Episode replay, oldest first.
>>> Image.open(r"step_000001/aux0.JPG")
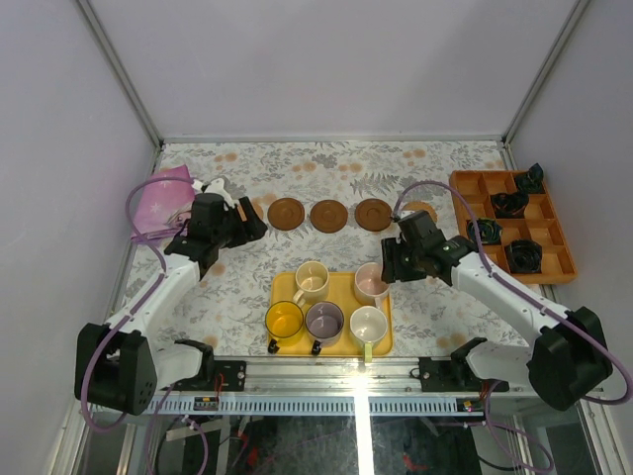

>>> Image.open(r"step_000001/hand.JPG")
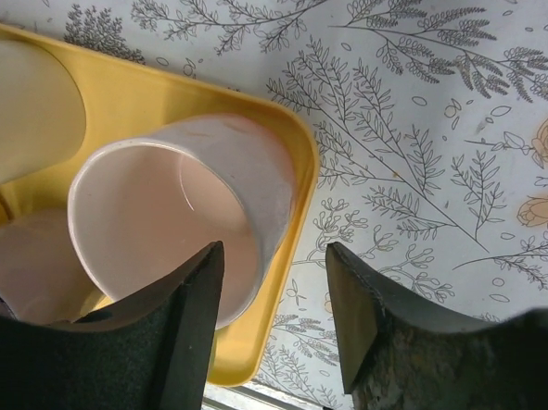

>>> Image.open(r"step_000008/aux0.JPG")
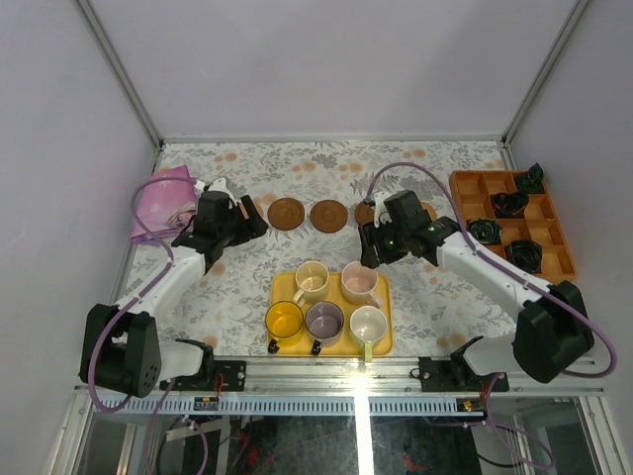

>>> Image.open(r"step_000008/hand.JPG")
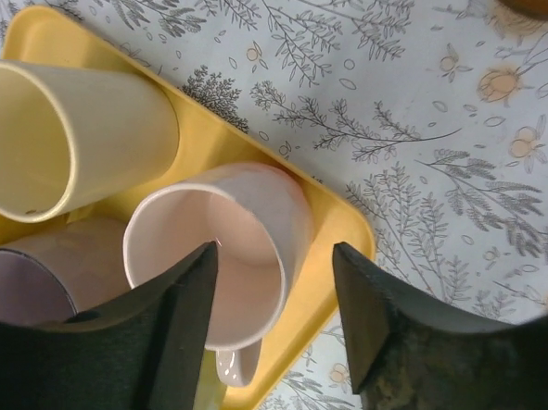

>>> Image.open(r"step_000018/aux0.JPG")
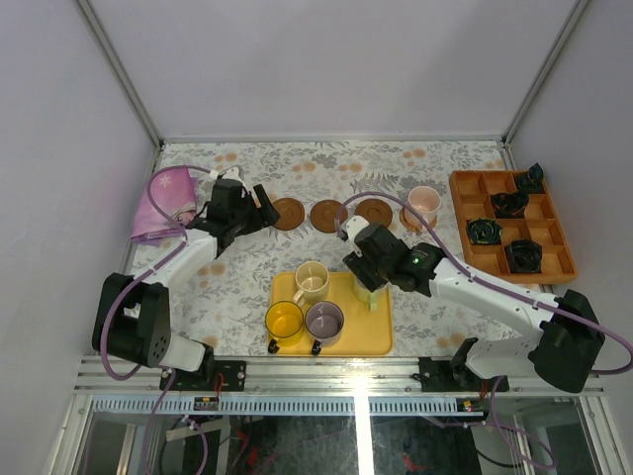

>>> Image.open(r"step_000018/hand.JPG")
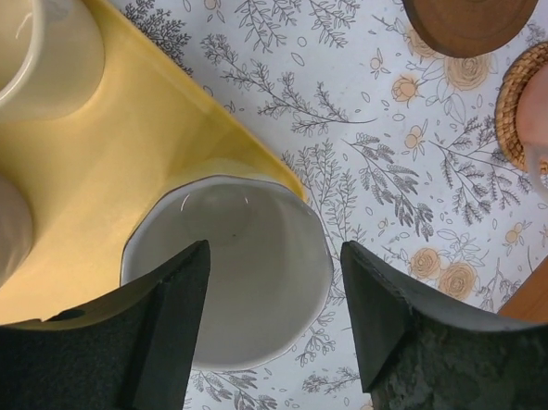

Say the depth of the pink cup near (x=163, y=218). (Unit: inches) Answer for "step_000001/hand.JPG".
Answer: 8.0 inches.
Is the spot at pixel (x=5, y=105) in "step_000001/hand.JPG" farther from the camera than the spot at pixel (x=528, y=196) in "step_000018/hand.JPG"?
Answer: No.
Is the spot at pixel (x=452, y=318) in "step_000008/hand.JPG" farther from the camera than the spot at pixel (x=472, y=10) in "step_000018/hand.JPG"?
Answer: No.
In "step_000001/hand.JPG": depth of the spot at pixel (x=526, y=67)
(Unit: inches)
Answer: 6.7 inches.
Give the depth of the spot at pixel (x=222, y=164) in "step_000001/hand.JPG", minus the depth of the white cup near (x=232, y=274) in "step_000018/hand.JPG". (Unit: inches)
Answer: -3.1 inches.
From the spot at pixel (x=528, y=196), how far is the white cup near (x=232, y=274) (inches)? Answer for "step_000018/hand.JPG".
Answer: 10.7 inches.
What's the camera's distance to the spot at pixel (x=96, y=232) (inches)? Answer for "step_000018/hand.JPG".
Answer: 9.2 inches.
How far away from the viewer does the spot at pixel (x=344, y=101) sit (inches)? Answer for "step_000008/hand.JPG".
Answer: 8.8 inches.
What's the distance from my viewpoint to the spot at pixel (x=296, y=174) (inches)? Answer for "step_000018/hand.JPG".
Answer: 10.2 inches.
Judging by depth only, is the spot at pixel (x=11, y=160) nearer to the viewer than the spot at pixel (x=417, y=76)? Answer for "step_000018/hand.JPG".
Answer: Yes.
